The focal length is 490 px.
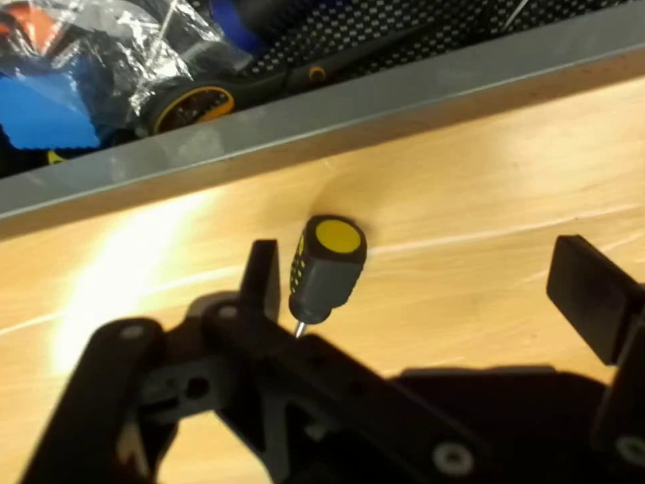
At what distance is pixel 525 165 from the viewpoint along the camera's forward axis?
0.741 feet

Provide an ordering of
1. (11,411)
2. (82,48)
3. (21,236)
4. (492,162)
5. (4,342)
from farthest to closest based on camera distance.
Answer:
1. (11,411)
2. (4,342)
3. (82,48)
4. (21,236)
5. (492,162)

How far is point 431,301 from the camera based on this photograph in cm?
29.7

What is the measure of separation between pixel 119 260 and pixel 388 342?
17.4cm

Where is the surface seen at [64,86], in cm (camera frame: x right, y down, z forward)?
(-14.7, -8.9, 28.6)

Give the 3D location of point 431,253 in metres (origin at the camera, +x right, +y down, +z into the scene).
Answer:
(0.060, 0.006, 0.267)

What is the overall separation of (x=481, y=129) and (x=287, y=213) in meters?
0.099

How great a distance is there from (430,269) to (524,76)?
0.367 ft

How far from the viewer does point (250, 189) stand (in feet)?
0.760

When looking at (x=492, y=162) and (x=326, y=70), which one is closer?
(x=492, y=162)

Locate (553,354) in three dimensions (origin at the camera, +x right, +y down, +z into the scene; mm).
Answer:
(167, 81, 347)

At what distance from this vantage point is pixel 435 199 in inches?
9.39

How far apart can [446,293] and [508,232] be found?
5.6cm

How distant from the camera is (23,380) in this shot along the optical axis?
0.348 metres

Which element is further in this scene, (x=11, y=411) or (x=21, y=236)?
(x=11, y=411)

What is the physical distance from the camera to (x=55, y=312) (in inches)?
11.62

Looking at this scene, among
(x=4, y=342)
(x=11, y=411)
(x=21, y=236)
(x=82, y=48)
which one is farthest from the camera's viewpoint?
(x=11, y=411)

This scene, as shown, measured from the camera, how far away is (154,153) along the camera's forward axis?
0.270 meters

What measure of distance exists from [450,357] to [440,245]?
0.117 meters

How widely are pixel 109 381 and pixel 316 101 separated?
0.197 meters

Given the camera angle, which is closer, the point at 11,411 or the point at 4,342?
the point at 4,342

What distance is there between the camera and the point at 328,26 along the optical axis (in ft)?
0.954

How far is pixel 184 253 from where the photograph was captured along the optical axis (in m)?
0.262
